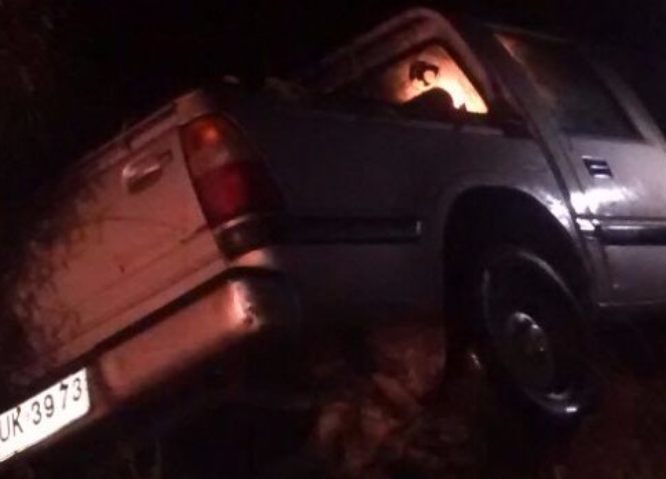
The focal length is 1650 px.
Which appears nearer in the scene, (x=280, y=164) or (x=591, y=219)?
(x=280, y=164)

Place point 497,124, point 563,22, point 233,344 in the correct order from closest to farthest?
point 233,344, point 497,124, point 563,22

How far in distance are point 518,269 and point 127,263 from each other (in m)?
1.56

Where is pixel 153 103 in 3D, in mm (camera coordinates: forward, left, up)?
(8210, 877, 664)

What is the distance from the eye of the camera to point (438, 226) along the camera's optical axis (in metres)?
5.74

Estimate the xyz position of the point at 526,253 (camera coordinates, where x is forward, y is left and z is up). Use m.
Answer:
(6.19, -0.73, -0.05)

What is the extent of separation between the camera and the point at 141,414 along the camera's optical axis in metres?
5.35

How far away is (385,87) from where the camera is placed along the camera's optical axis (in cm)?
694

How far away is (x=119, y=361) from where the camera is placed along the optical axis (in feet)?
17.4

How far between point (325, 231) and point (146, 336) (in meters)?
0.65

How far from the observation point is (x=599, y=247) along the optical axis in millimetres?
6620

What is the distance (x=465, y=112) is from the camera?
6.39 meters

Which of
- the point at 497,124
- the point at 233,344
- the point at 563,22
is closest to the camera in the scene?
the point at 233,344

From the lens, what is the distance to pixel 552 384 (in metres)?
6.19

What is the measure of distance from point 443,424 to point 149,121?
1.42 m

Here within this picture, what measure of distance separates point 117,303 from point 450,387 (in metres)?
1.18

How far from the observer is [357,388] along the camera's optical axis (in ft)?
18.2

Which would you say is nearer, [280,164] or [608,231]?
[280,164]

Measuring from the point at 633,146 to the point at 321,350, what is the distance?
2.36 m

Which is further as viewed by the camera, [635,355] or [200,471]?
[635,355]

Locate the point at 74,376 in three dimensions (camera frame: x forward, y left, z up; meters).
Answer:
(5.39, 0.83, -0.44)

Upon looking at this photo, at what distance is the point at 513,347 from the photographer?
19.8ft

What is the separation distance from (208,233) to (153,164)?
0.35 metres
